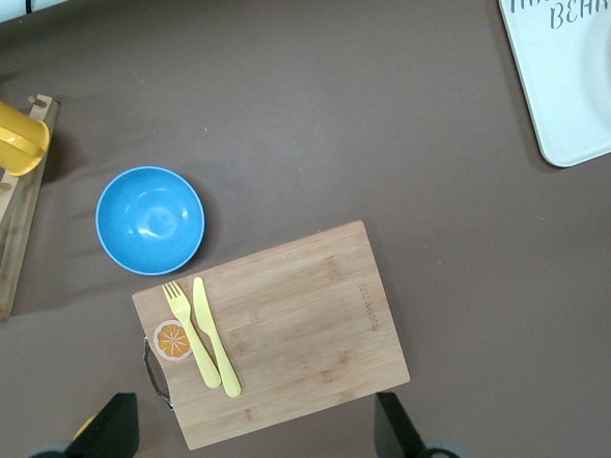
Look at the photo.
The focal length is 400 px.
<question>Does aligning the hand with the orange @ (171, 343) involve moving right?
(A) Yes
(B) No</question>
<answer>B</answer>
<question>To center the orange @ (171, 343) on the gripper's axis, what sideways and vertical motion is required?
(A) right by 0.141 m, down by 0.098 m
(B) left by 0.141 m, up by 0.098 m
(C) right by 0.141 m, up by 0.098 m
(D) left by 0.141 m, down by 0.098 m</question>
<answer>D</answer>
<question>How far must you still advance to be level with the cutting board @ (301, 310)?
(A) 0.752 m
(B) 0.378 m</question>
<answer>B</answer>
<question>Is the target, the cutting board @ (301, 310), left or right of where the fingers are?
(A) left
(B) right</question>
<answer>B</answer>
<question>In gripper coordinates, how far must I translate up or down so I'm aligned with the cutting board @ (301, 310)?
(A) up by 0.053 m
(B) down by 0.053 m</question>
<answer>B</answer>
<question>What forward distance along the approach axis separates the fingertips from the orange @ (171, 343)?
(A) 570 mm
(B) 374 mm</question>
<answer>B</answer>
